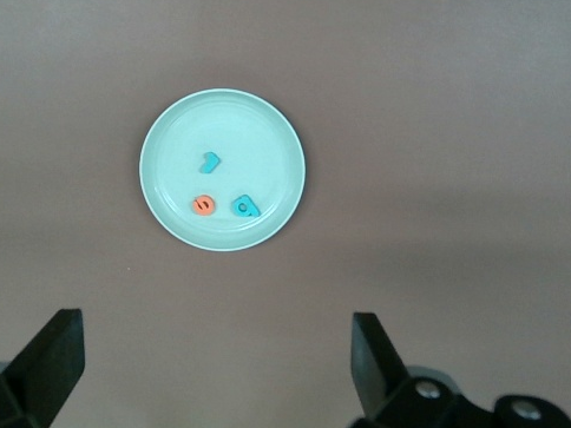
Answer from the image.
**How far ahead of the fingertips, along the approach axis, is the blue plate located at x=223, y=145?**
407 mm ahead.

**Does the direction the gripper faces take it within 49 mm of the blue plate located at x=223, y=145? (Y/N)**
Y

